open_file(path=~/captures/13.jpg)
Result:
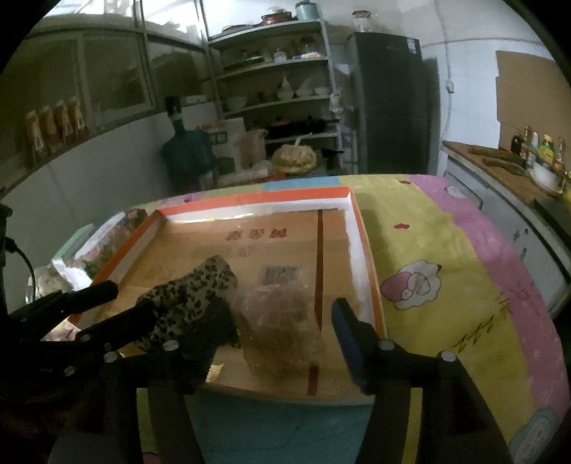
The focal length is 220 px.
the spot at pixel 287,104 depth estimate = 1.78 m
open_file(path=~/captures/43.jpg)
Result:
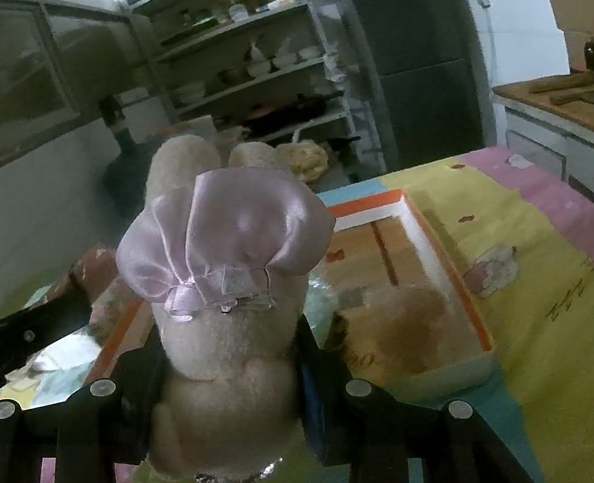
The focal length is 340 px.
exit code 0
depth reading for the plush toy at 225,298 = 0.08 m
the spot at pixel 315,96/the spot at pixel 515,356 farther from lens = the spot at pixel 315,96
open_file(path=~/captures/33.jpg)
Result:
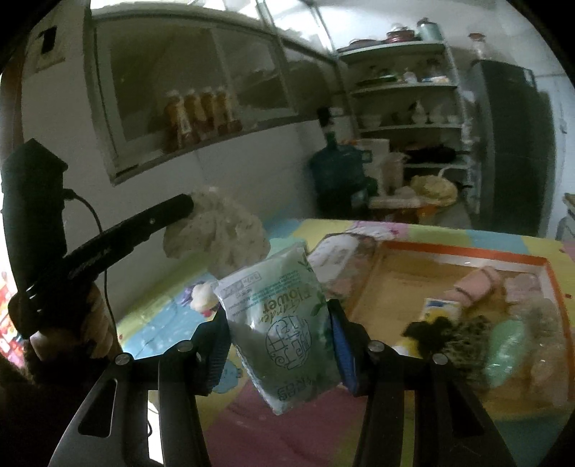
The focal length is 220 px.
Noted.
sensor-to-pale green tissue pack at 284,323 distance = 0.10 m
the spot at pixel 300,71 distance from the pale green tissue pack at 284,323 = 1.62 m
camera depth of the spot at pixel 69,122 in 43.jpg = 1.02 m
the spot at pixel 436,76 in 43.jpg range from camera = 1.69 m
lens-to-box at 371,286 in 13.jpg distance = 0.15 m
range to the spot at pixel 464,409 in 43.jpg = 0.07 m
